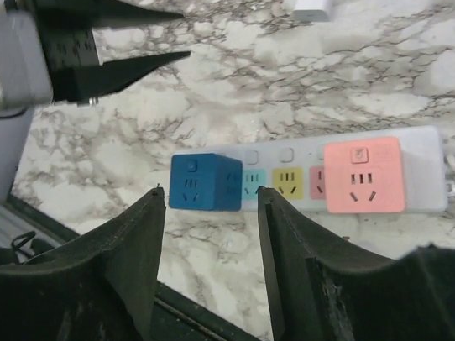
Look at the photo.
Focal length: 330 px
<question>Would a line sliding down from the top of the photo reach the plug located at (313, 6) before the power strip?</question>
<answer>yes</answer>
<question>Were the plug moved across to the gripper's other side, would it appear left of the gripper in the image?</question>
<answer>yes</answer>
